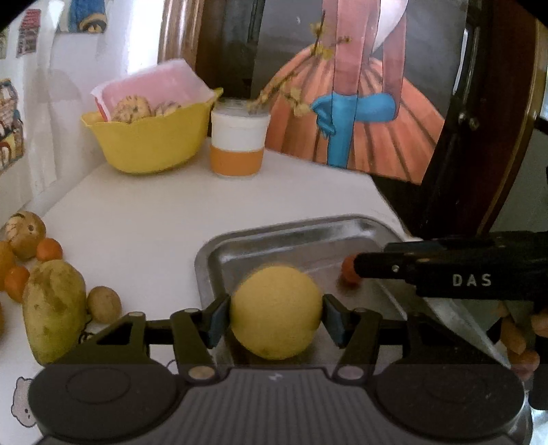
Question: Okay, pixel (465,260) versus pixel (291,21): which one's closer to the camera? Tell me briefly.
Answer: Of pixel (465,260) and pixel (291,21), the lower depth value goes to pixel (465,260).

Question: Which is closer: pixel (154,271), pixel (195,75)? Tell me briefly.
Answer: Between pixel (154,271) and pixel (195,75), the one closer to the camera is pixel (154,271).

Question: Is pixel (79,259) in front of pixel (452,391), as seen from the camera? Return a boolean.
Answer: false

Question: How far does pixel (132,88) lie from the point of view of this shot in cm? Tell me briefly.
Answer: The camera sees pixel (132,88) at a depth of 26.6 cm.

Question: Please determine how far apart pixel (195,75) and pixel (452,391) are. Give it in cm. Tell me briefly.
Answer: Pixel (452,391) lies at a distance from pixel (195,75) of about 44.1 cm.

